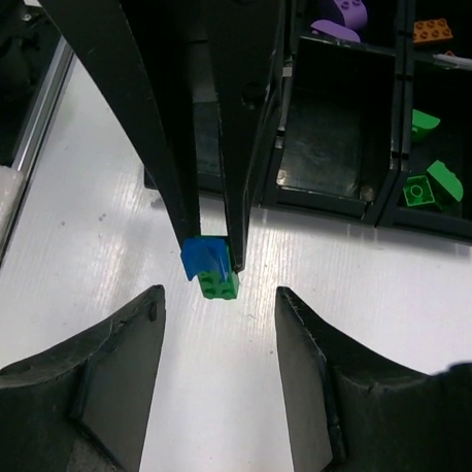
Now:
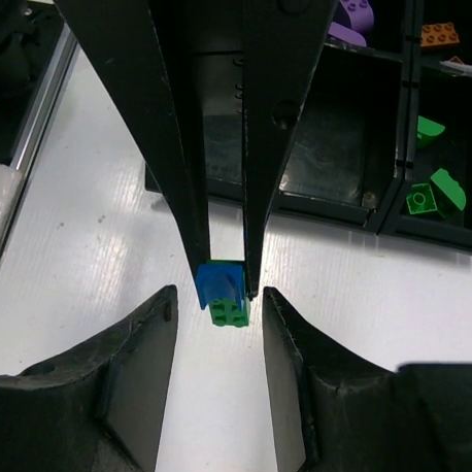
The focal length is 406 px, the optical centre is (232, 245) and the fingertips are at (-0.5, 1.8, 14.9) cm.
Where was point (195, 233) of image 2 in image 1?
[180, 209]
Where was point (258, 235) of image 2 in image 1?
[238, 209]
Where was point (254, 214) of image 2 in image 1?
[232, 190]
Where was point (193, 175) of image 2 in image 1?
[176, 156]
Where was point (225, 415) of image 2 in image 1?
[227, 409]
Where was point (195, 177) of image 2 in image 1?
[179, 159]
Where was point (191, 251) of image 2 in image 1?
[177, 228]
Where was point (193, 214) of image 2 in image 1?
[177, 191]
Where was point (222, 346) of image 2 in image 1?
[223, 341]
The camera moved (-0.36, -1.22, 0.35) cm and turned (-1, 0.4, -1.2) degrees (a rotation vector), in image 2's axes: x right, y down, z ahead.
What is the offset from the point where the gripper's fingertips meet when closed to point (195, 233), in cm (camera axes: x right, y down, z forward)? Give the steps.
Same point in image 1: (180, 209)
Lens distortion: small
Without the rotation = (180, 209) rotated by (1, -0.4, 1.2) degrees = (178, 201)
Shift in y = 201 − 233 = -32 px
Pixels from centre = 201 − 245 = -44 px
Depth = (focal length × move down − pixels from centre × move ahead) ÷ shift = (406 × (-1.22) − (-44) × 0.35) ÷ (-32) = (-495.32 − (-15.4)) ÷ (-32) = -479.92 ÷ (-32) = 15.0 cm
Right of the camera = (x − centre x) × depth ÷ focal length = (195 − 232) × 15.0 ÷ 406 = -1.4 cm
Down from the camera = (y − centre y) × depth ÷ focal length = (233 − 245) × 15.0 ÷ 406 = -0.4 cm
Offset = (right, down, depth) − fingertips = (-1.4, -0.4, 15.0) − (-0.5, 1.8, 14.9) = (-0.9, -2.2, 0.1) cm
Between the fingers? no
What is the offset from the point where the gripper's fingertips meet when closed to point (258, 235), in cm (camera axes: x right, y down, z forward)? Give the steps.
Same point in image 1: (238, 209)
Lens distortion: small
Without the rotation = (238, 209) rotated by (1, -0.4, 1.2) degrees = (236, 202)
Shift in y = 202 − 235 = -33 px
Pixels from centre = 202 − 245 = -43 px
Depth = (focal length × move down − pixels from centre × move ahead) ÷ shift = (406 × (-1.22) − (-43) × 0.35) ÷ (-33) = (-495.32 − (-15.05)) ÷ (-33) = -480.27 ÷ (-33) = 14.6 cm
Right of the camera = (x − centre x) × depth ÷ focal length = (258 − 232) × 14.6 ÷ 406 = 0.9 cm
Down from the camera = (y − centre y) × depth ÷ focal length = (235 − 245) × 14.6 ÷ 406 = -0.4 cm
Offset = (right, down, depth) − fingertips = (0.9, -0.4, 14.6) − (-0.5, 1.8, 14.9) = (1.4, -2.2, -0.3) cm
Between the fingers? maybe
